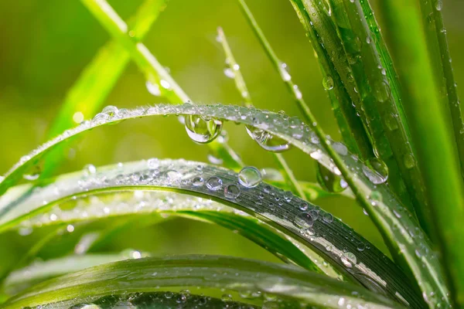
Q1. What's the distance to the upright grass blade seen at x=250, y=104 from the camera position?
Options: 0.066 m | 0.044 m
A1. 0.066 m

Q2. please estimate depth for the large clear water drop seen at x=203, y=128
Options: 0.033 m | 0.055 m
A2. 0.055 m

